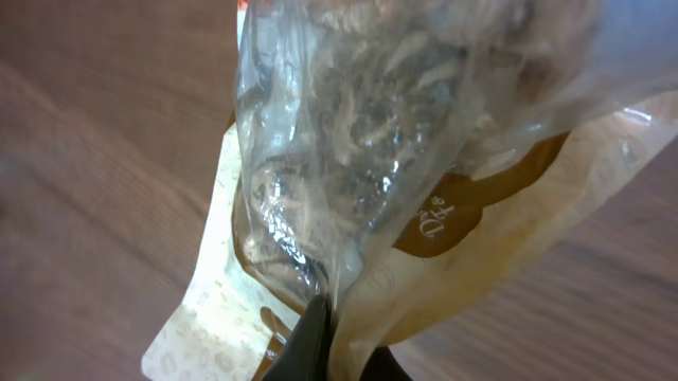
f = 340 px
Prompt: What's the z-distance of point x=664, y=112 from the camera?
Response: about 17.6 centimeters

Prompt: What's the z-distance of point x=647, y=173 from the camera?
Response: about 18.3 centimeters

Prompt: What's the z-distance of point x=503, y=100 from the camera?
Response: about 19.7 centimeters

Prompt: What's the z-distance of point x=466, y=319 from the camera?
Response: about 22.0 centimeters

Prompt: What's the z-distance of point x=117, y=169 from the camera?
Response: about 28.5 centimeters

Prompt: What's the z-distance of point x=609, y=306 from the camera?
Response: about 19.7 centimeters

